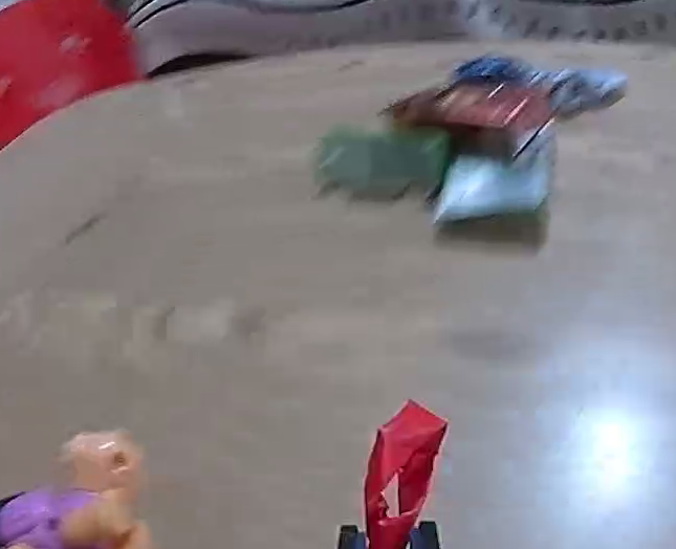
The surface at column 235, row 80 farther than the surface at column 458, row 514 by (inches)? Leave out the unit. 15.7
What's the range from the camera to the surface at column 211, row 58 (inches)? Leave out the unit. 42.6
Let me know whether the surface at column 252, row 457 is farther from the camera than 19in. nope
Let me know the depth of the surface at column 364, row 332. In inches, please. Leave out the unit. 11.6
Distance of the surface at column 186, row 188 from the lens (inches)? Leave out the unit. 17.9
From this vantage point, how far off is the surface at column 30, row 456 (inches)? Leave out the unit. 11.3
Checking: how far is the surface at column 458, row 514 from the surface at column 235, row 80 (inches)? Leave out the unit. 20.0
